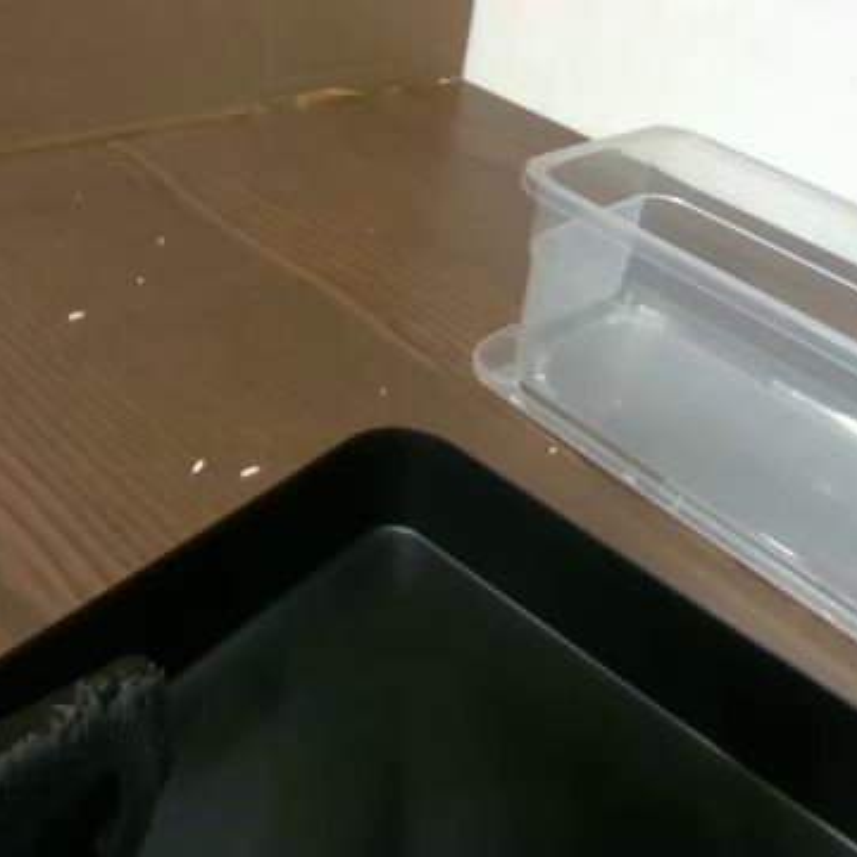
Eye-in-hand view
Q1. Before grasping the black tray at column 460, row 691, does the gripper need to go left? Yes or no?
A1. Yes.

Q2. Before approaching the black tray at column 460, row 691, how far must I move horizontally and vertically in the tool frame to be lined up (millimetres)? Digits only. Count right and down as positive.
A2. (-21, 106)

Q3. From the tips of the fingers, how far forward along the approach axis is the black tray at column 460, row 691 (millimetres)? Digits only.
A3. 108

